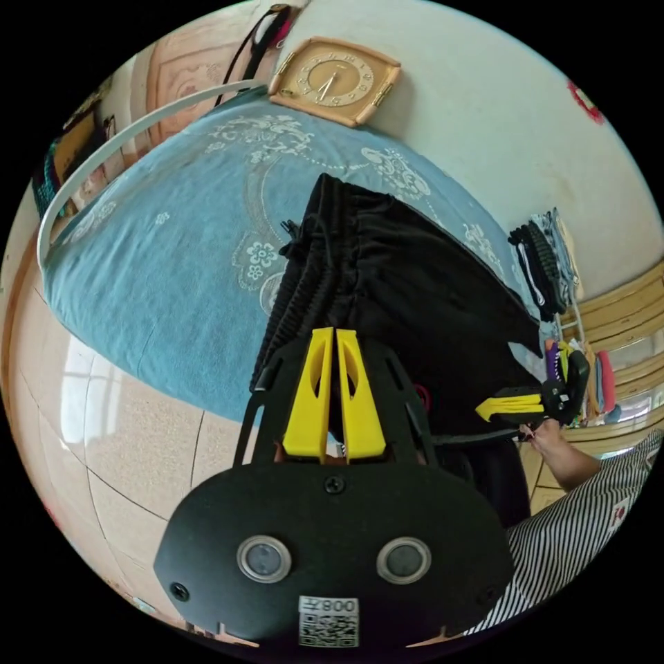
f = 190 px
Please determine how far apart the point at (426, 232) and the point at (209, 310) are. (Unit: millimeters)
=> 433 mm
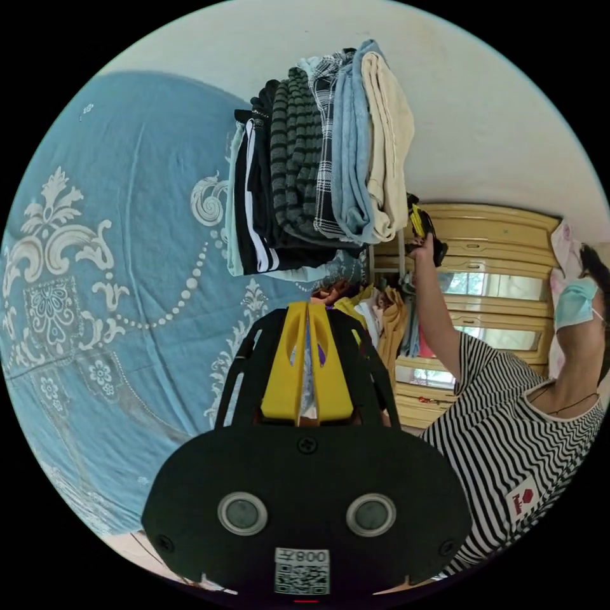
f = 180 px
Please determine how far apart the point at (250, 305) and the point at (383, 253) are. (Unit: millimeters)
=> 1191 mm
